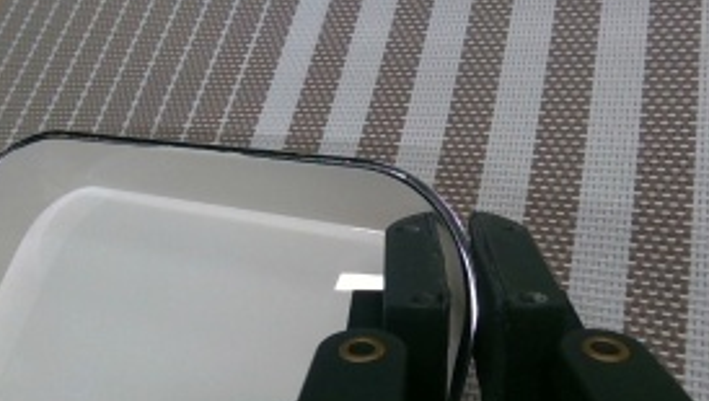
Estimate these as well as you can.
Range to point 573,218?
Approximately 11.8 cm
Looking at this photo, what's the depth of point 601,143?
Approximately 12.3 cm
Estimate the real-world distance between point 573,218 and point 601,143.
Approximately 1.9 cm
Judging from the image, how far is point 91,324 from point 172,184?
Approximately 4.1 cm
